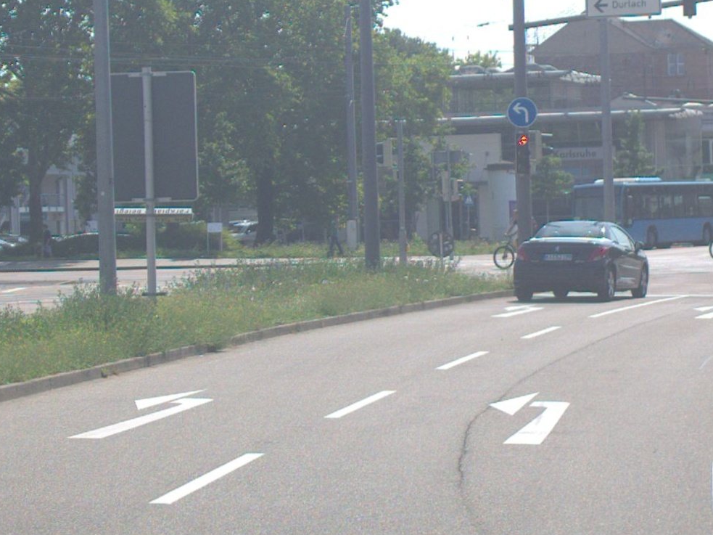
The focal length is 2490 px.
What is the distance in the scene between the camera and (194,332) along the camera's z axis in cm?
2642

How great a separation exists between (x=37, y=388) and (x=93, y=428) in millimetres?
3069

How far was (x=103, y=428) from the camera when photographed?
18.2m

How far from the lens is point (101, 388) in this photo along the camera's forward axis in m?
22.3

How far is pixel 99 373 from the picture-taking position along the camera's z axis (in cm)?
2295

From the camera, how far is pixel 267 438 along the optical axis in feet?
57.0

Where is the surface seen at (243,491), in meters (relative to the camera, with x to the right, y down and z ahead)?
(-0.63, 1.25, 13.92)

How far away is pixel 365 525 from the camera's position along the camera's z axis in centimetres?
1247

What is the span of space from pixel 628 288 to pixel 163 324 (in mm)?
18504

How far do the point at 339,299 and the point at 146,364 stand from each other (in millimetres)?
10430

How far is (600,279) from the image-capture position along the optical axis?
4278 centimetres

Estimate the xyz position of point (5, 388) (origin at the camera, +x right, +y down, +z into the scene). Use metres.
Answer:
(-2.91, 1.00, 20.58)

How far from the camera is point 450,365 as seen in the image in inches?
1000

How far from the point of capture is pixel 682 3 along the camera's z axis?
49736 mm

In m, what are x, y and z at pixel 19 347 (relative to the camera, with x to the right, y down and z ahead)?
(-2.94, 0.70, 21.66)

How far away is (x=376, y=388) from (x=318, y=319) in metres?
9.84

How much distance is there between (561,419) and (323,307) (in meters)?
15.7
